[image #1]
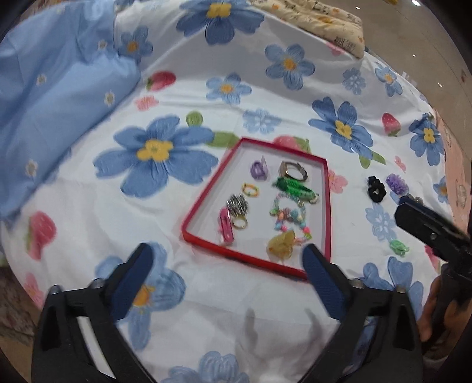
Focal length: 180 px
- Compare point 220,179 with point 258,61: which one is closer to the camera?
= point 220,179
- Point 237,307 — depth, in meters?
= 0.168
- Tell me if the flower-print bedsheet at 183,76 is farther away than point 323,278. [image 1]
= yes
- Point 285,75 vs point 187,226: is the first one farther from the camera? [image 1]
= yes
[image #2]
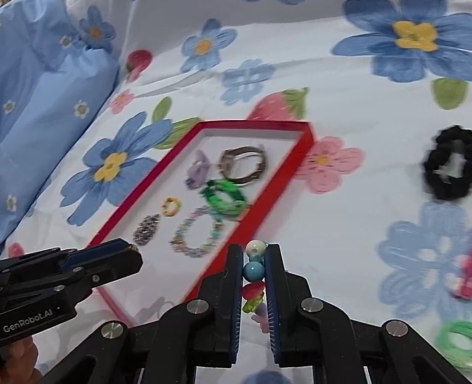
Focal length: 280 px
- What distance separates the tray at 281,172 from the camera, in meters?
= 0.282
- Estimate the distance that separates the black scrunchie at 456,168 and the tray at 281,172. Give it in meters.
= 0.175
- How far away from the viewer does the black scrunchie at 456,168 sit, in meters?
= 0.194
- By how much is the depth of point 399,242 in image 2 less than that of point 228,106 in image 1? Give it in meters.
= 0.307
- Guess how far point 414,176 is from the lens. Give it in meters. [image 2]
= 0.225
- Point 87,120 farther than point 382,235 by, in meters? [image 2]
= 0.464
